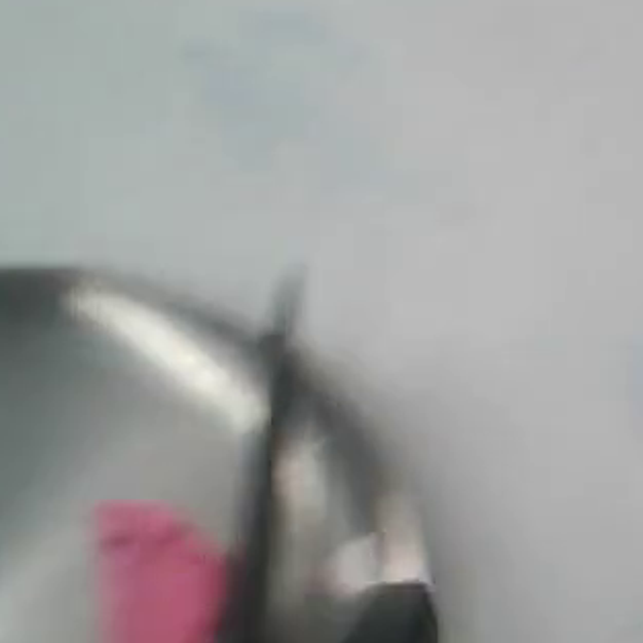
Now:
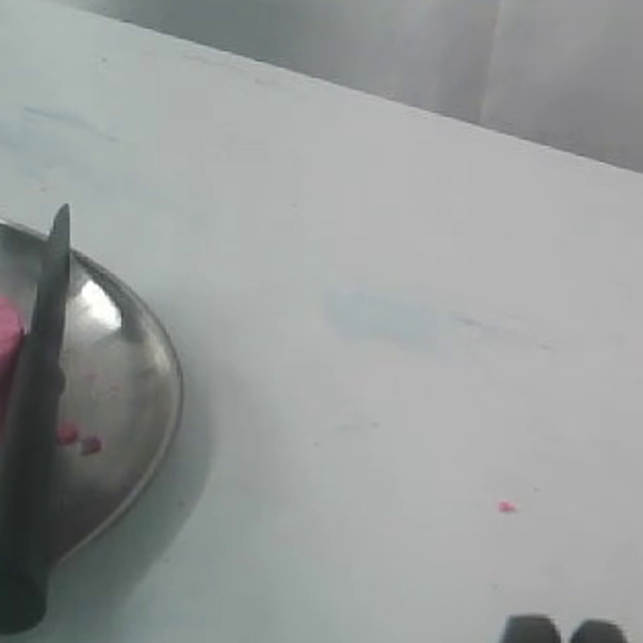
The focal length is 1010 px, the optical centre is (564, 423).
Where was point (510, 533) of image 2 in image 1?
out of view
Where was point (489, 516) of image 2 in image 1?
out of view
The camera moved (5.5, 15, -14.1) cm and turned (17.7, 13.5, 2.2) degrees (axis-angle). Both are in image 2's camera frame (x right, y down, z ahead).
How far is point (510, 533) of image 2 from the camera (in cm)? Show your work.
Same point in image 1: out of view, so can't triangulate
Depth by eye: about 39.7 cm
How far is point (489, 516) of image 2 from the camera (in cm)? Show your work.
Same point in image 1: out of view, so can't triangulate
Depth by eye: about 40.1 cm
